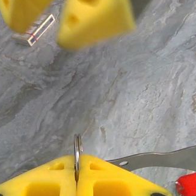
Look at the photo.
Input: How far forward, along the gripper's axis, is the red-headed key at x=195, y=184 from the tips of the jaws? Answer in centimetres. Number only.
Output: 9.7
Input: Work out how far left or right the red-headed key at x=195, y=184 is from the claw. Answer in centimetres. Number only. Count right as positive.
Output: 12.0
